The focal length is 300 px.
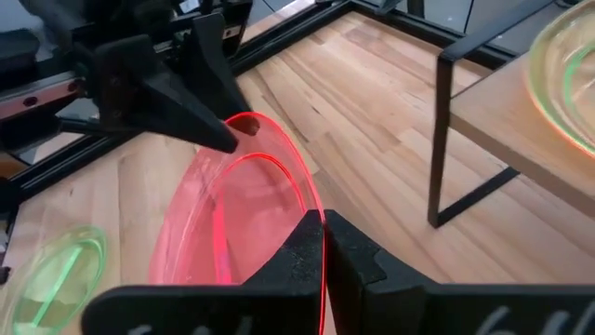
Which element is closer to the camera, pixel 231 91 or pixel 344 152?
pixel 231 91

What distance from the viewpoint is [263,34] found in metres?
0.61

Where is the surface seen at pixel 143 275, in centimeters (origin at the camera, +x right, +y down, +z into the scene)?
(-17.7, 12.3, 34.9)

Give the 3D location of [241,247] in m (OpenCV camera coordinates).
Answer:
(-0.029, 0.042, 0.161)

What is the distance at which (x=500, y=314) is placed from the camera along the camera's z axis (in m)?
0.04

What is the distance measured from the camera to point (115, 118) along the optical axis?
17.2cm

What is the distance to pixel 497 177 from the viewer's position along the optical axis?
28.8 cm

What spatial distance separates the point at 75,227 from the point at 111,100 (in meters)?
0.39

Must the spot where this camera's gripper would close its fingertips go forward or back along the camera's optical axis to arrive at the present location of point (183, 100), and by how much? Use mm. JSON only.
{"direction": "forward", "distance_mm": 53}

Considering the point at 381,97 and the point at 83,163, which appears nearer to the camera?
the point at 381,97

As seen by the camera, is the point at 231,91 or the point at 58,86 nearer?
the point at 58,86

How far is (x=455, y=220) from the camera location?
27.7 centimetres

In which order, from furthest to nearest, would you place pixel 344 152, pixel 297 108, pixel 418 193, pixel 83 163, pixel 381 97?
pixel 83 163, pixel 297 108, pixel 381 97, pixel 344 152, pixel 418 193

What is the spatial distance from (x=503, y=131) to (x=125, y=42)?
0.19 m

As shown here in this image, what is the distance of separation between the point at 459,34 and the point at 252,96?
323 millimetres

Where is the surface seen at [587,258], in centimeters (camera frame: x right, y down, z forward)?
(22.3, 6.7, 22.8)

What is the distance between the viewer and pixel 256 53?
57.4 cm

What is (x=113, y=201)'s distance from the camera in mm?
456

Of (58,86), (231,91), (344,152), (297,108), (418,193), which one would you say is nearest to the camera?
(58,86)

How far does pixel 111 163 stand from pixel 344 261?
22.22 inches

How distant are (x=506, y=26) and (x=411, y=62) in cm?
30.9

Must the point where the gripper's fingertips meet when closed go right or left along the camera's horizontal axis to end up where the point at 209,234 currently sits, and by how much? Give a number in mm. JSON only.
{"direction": "left", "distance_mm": 59}

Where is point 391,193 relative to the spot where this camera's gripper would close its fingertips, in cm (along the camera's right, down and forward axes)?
(9.1, 0.5, 20.6)

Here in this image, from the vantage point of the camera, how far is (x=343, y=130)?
1.296 feet

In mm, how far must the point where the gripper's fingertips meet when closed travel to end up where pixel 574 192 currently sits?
109

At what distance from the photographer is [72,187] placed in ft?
1.70

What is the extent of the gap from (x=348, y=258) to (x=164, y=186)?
422 millimetres
